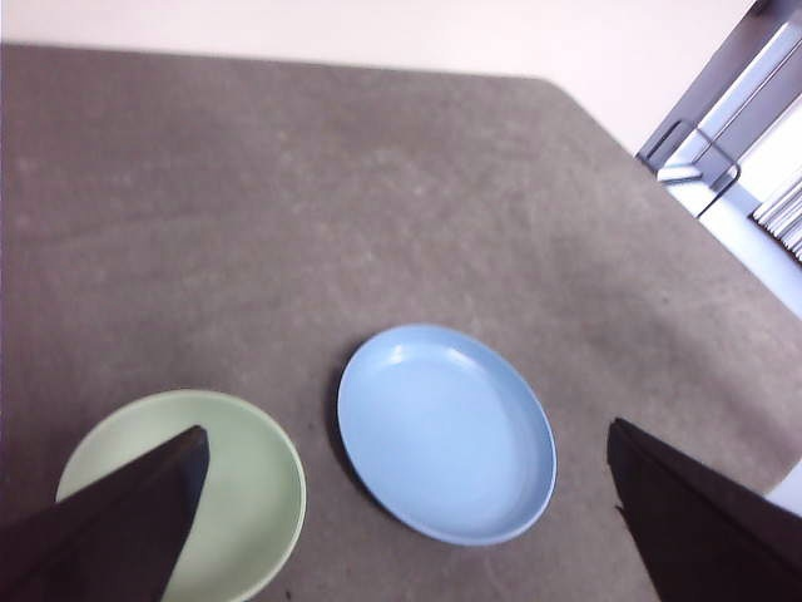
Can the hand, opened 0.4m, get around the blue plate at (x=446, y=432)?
yes
